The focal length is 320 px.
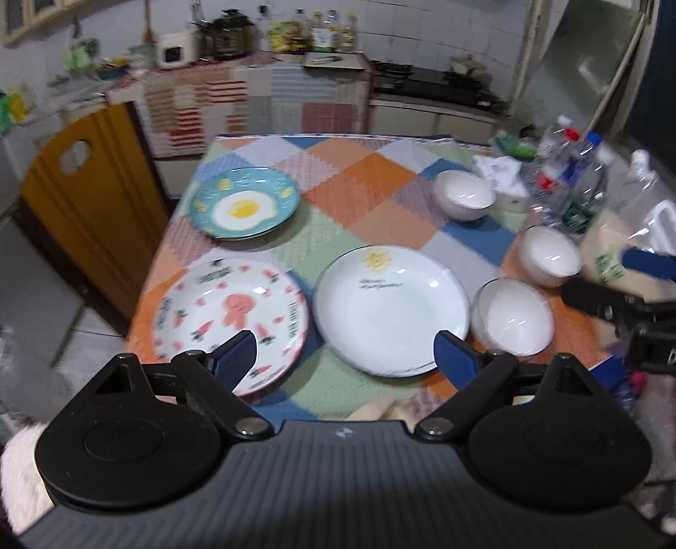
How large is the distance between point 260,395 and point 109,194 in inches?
21.14

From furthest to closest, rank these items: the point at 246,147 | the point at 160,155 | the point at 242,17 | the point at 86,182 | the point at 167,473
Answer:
the point at 160,155 > the point at 242,17 > the point at 246,147 > the point at 86,182 > the point at 167,473

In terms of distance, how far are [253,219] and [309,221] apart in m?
0.10

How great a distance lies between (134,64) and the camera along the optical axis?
1204 mm

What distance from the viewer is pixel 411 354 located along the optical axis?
1.198 feet

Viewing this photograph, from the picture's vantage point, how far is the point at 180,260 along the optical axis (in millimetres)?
450

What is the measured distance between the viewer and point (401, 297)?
424mm

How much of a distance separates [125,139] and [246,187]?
13.08 inches

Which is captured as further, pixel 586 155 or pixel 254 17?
pixel 254 17

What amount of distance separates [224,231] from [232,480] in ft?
1.58

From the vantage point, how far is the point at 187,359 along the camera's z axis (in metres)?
0.09

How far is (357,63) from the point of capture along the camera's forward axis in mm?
1245

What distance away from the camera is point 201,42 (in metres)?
1.23

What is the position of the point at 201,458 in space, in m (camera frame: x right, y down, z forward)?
(-0.026, 0.037, 0.046)

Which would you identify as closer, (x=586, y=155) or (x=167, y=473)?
(x=167, y=473)

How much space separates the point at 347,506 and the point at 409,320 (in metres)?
0.38

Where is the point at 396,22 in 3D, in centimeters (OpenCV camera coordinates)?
(29.7, -130.0, 134.3)

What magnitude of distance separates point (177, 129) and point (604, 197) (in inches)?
65.57

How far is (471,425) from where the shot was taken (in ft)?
0.20

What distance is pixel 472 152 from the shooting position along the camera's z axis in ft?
2.43

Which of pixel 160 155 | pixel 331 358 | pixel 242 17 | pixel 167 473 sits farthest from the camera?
pixel 160 155

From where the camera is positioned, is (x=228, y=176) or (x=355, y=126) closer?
(x=228, y=176)

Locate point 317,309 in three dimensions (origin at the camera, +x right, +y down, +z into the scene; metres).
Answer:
(-0.029, 0.059, 0.373)
